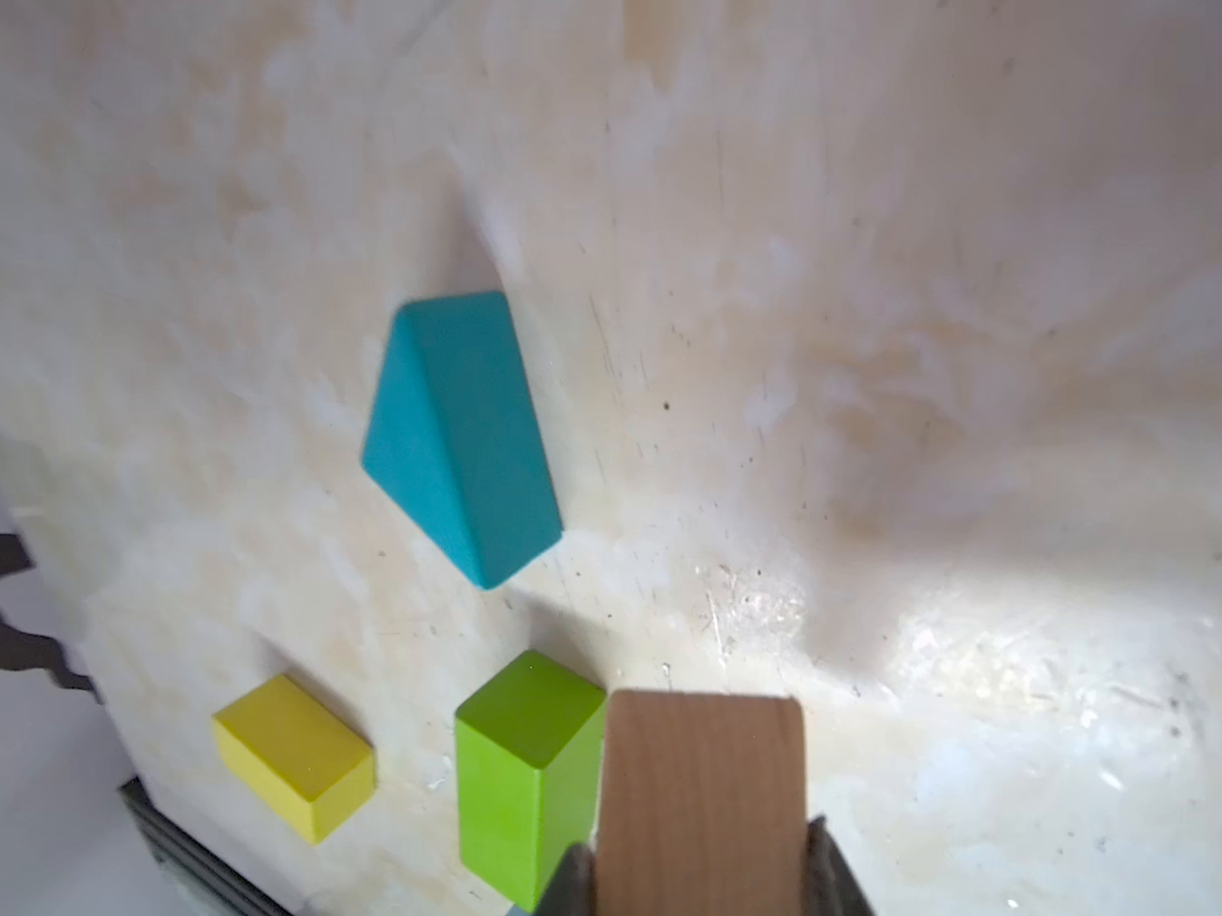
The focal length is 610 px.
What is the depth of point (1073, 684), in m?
0.111
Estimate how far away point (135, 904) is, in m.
0.542
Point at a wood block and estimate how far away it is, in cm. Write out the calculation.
Pixel: (702, 841)
Endpoints: (595, 862), (803, 872)
Size in pixels = sqrt((803 - 595)^2 + (872 - 862)^2) = 208 px
Physical size: about 2.8 cm
Depth = focal length * physical size / size in pixels = 610 * 2.8 / 208 = 8.2 cm
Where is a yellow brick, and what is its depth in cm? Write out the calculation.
Pixel: (303, 761)
Endpoints: (239, 699), (355, 810)
Size in pixels = sqrt((355 - 239)^2 + (810 - 699)^2) = 161 px
Physical size: about 6.5 cm
Depth = focal length * physical size / size in pixels = 610 * 6.5 / 161 = 24.6 cm
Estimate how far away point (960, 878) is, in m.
0.139
